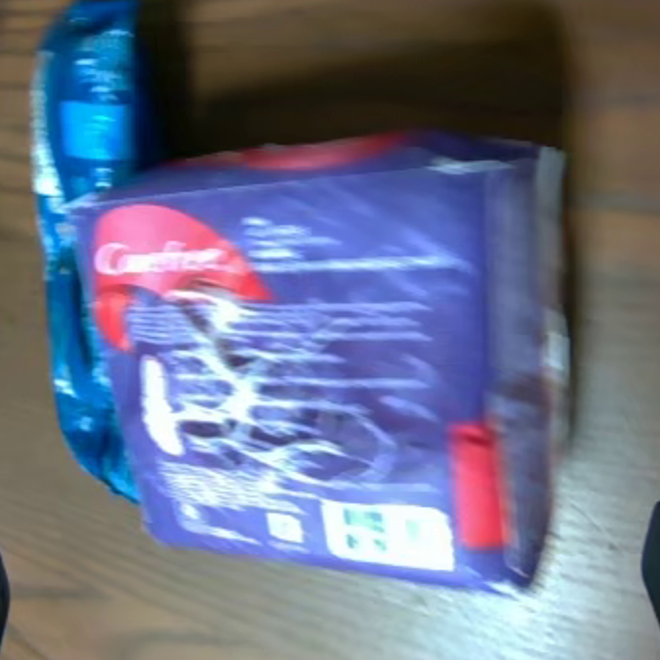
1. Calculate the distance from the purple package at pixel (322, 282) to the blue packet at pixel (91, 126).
98 millimeters.
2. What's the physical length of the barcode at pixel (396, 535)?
35 millimeters.
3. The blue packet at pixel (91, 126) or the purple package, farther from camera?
The blue packet.
